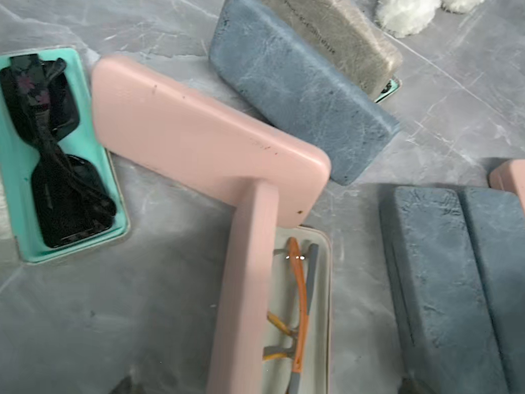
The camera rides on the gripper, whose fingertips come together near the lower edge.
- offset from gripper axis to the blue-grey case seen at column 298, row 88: right: 14 millimetres, up: 41 millimetres
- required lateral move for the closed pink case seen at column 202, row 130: left
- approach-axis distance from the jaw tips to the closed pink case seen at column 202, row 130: 153 millimetres
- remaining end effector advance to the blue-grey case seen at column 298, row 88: 207 millimetres
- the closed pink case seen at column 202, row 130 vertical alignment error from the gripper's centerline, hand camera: up: 26 millimetres
